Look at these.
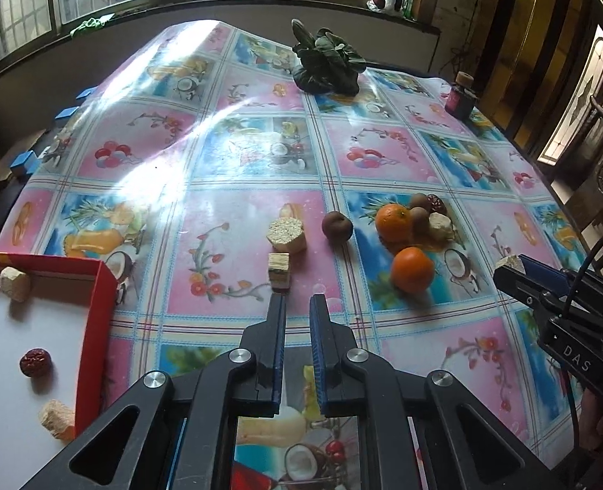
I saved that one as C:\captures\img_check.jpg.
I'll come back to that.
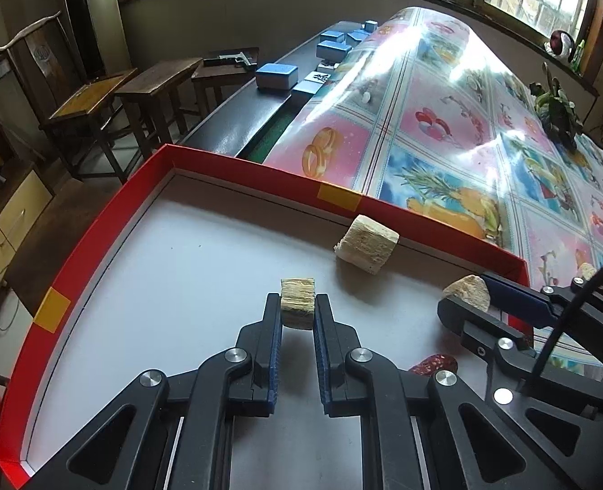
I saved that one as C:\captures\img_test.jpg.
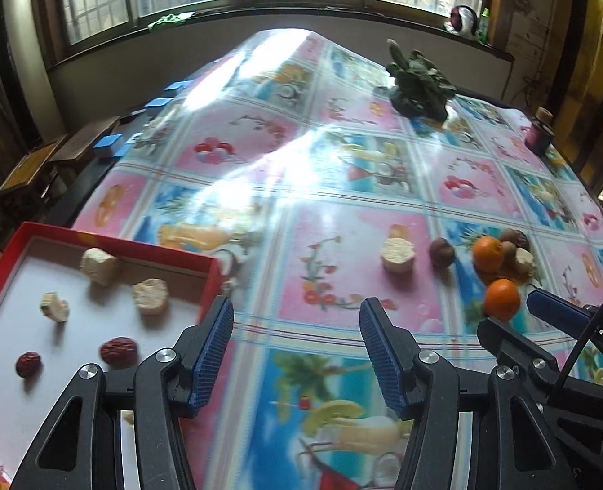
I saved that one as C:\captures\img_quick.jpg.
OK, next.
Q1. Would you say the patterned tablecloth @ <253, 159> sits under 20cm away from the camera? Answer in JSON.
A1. {"estimate": false}

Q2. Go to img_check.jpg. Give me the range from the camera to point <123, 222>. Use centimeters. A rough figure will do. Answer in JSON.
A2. {"estimate_cm": 22}

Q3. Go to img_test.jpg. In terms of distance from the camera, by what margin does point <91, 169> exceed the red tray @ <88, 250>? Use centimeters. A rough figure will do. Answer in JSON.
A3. {"estimate_cm": 105}

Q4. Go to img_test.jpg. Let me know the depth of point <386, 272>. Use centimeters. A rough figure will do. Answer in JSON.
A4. {"estimate_cm": 16}

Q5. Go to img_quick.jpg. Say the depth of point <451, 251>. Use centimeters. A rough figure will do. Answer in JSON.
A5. {"estimate_cm": 21}

